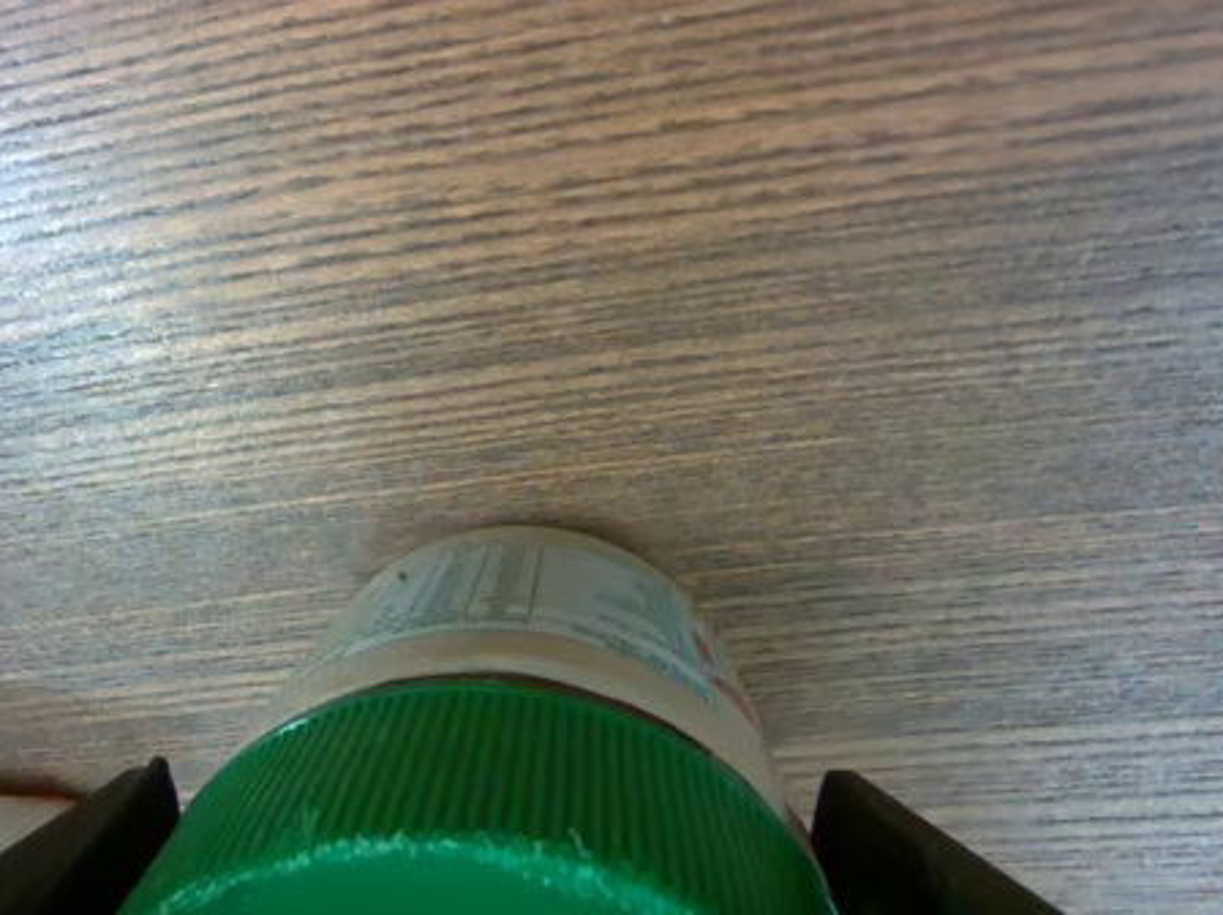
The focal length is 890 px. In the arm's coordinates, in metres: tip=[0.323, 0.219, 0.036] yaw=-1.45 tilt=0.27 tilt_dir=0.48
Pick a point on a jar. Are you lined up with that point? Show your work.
Jar: at (516, 614)
Going straight down, the gripper lands at: (520, 655)
Error right in the image: about 0.002 m
Error up in the image: about 0.020 m
Image right, in the arm's axes = (cos(yaw), sin(yaw)) = (cos(-1.45), sin(-1.45)) = (0.121, -0.993)
Image up, in the arm's axes = (-sin(yaw), cos(yaw)) = (0.993, 0.121)
Move = error right * image right + error up * image up = 0.002 * (0.121, -0.993) + 0.020 * (0.993, 0.121) = (0.020, 0.000) m
Target = tip + move = (0.323, 0.219) + (0.020, 0.000) = (0.343, 0.219) m
Length of the move = sqrt(0.020^2 + 0.000^2) = 0.02000 m
Lined up (within 0.02 m)? 0.02000 >= 0.02, so no
